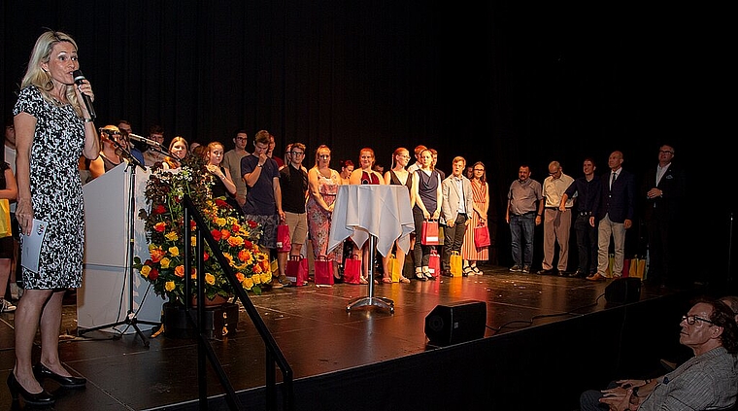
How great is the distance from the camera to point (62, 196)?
2799 mm

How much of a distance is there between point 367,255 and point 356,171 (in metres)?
1.04

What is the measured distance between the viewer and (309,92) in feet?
30.7

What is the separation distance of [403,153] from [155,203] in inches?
150

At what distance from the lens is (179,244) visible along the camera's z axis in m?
4.10

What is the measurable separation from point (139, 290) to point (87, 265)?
1.49 feet

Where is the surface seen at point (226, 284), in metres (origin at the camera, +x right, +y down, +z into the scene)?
(-0.93, 0.51, 4.18)

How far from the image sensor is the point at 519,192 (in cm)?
912

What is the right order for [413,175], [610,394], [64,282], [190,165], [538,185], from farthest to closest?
[538,185] → [413,175] → [190,165] → [610,394] → [64,282]

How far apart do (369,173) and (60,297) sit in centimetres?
461

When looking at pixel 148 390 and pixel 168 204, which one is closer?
pixel 148 390

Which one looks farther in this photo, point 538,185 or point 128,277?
point 538,185

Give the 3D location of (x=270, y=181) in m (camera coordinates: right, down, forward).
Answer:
(-1.02, -0.25, 6.64)

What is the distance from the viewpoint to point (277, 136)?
29.5 feet

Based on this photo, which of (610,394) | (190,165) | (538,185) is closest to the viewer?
(610,394)

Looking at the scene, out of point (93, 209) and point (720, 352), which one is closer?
point (720, 352)

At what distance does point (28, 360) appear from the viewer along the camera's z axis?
8.88ft

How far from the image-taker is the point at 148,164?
18.6ft

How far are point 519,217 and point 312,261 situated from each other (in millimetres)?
3158

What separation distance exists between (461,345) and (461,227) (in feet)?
14.0

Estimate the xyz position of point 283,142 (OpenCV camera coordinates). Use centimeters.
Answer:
(-121, -89, 901)

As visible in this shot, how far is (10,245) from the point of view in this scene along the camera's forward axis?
4812 mm

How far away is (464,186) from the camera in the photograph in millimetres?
8125
